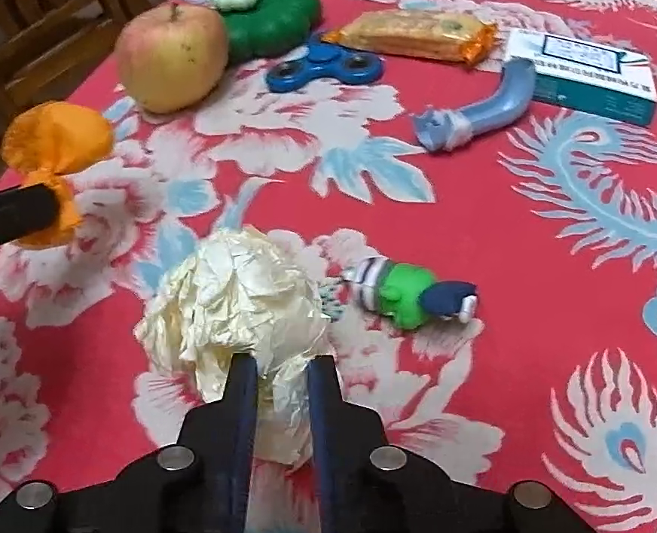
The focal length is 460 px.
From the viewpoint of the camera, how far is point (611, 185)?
18.3cm

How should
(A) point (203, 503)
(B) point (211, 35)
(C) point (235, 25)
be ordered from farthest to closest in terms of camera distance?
(C) point (235, 25), (B) point (211, 35), (A) point (203, 503)

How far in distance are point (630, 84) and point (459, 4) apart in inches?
6.55

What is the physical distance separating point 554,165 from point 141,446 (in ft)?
0.691

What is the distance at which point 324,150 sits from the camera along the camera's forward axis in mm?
228

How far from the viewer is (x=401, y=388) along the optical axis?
0.151 metres

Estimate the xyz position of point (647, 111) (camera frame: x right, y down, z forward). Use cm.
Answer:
(16.9, -7.7, 19.2)

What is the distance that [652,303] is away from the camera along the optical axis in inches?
5.80

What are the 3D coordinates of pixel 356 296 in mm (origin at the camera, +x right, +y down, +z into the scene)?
(11, 11, 175)

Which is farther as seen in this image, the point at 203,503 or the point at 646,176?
the point at 646,176

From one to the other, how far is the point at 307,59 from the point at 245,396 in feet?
0.765

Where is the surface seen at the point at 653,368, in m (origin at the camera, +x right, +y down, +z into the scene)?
(0.116, 0.037, 0.133)

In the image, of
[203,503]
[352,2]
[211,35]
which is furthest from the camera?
[352,2]

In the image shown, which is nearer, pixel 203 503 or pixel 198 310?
pixel 203 503

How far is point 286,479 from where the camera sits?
0.139 m

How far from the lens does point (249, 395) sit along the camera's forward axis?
10.2cm

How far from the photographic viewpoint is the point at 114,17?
0.882 metres

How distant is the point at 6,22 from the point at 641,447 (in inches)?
45.02

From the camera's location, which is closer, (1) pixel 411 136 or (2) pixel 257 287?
(2) pixel 257 287

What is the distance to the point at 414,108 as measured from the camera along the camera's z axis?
23.6cm

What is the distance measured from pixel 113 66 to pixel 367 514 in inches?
16.19

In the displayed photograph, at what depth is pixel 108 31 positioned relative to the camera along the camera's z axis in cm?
89.0

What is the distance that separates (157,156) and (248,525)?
0.672 feet
